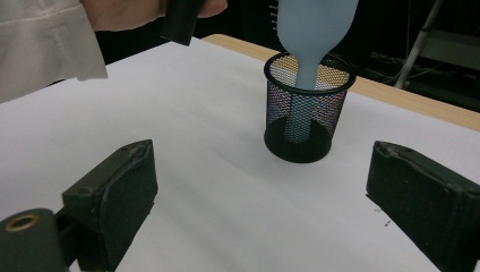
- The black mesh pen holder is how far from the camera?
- 246 millimeters
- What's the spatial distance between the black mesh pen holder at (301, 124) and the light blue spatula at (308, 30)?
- 87 millimeters
